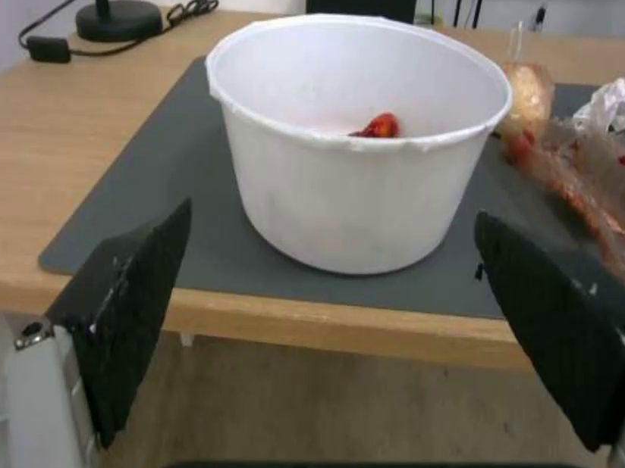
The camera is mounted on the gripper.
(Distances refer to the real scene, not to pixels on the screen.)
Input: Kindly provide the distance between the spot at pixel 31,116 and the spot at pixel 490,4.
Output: ~317.8 centimeters.
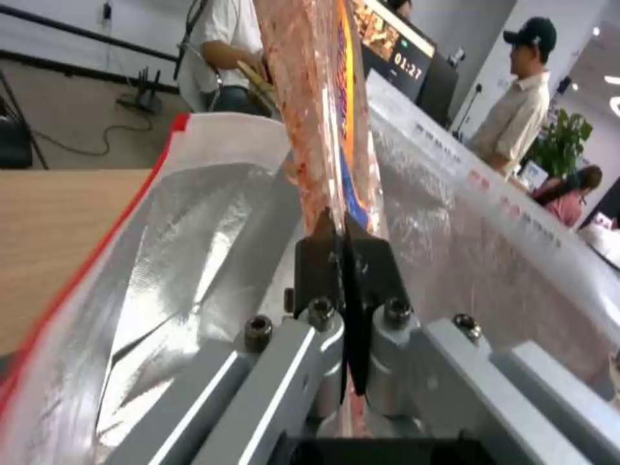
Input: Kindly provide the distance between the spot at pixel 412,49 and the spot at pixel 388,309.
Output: ~136.2 centimeters.
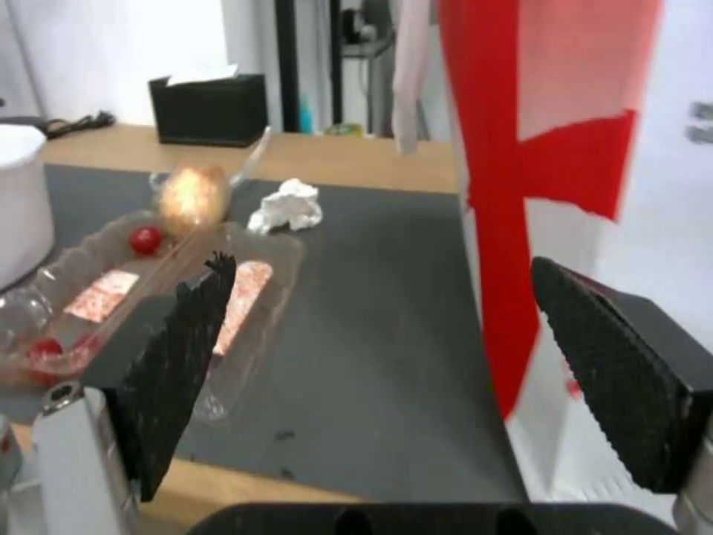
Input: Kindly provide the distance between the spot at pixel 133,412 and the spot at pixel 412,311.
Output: ~28.4 centimeters.
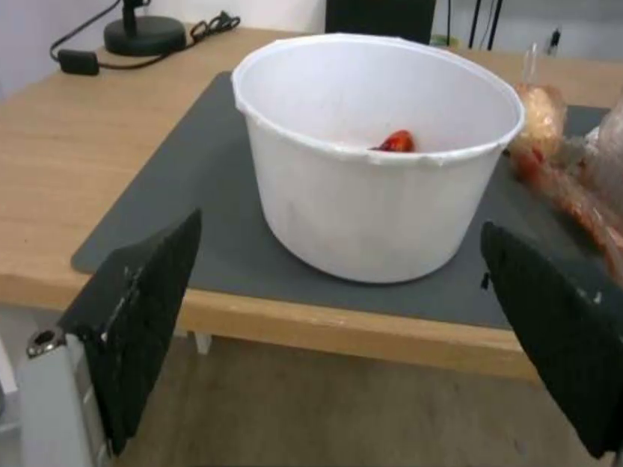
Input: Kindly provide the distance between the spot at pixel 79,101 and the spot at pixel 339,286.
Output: ~44.9 centimeters.
